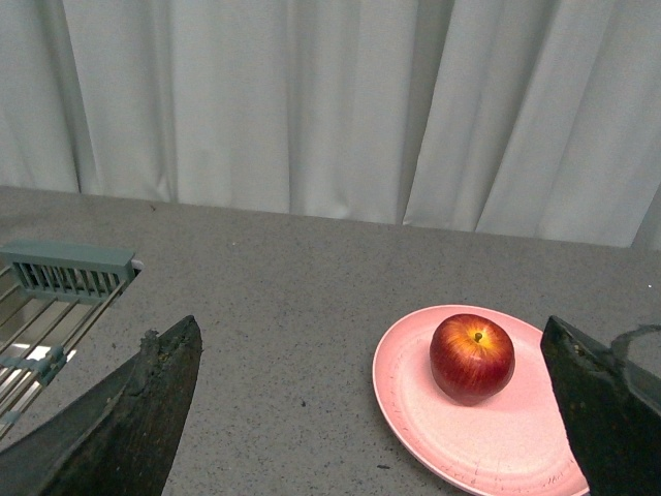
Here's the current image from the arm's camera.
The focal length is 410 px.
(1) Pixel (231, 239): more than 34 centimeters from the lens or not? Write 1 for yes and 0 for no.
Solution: 1
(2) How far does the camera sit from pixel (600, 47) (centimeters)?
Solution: Approx. 55.3 centimeters
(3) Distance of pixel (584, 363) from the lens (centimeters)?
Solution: Approx. 8.3 centimeters
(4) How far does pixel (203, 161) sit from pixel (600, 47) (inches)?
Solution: Approx. 24.1 inches
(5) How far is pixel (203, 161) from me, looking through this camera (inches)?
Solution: Approx. 27.6 inches
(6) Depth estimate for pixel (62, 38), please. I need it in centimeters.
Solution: Approx. 63.2 centimeters
